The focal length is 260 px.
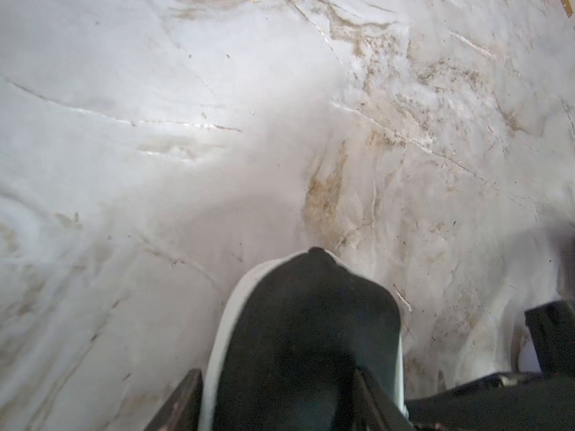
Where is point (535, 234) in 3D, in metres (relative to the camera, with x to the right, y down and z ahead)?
(0.217, 0.016, 0.236)

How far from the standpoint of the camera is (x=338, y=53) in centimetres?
17.1

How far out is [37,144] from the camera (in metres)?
0.093

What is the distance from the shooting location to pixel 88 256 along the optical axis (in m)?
0.092

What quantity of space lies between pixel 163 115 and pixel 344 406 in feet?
0.420

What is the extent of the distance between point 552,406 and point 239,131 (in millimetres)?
157

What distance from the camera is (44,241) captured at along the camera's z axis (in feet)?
0.286

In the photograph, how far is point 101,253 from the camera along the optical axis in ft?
0.307

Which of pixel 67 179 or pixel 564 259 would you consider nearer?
pixel 67 179

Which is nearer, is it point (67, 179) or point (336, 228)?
point (67, 179)

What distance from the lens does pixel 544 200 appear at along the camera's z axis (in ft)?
0.838

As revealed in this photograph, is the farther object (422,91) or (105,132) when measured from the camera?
(422,91)

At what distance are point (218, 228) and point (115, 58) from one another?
0.078 metres

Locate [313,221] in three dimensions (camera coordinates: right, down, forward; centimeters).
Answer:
(1.3, 0.4, 13.7)

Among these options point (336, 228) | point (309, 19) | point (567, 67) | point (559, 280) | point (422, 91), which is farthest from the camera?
point (567, 67)

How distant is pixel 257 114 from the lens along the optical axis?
13.5 centimetres

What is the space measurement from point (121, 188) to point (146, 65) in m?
0.053

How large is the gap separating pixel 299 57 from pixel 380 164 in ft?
0.247

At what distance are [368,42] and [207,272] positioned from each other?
6.92 inches

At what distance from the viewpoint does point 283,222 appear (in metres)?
0.129

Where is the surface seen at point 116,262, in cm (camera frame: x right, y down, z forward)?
(-6.3, 1.6, 9.5)

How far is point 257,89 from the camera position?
13.8 cm

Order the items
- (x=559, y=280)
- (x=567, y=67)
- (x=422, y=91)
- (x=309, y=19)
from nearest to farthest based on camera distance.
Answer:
(x=309, y=19)
(x=422, y=91)
(x=559, y=280)
(x=567, y=67)
